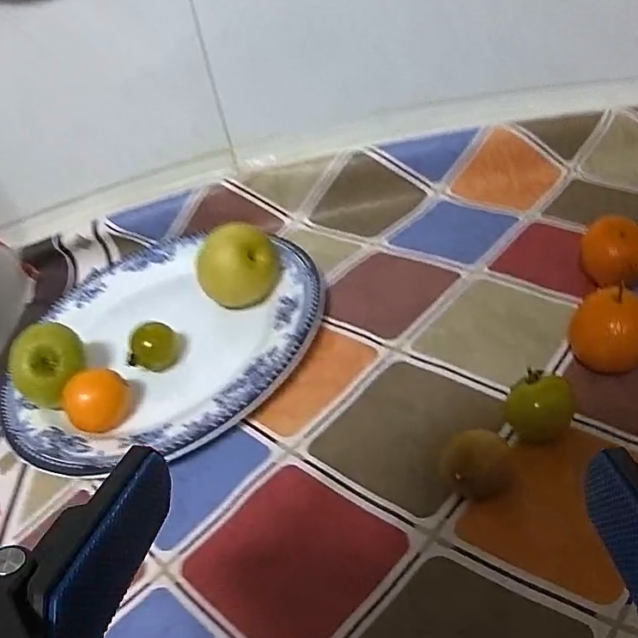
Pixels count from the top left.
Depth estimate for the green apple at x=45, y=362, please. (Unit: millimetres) 251 millimetres
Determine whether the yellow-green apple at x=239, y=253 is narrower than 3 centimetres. no
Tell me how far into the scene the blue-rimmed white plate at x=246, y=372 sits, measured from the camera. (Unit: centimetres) 26.1 centimetres
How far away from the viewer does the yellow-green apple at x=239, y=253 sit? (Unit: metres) 0.297 metres
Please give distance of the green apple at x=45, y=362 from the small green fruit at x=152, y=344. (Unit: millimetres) 64 millimetres
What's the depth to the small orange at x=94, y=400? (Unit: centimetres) 23.9 centimetres
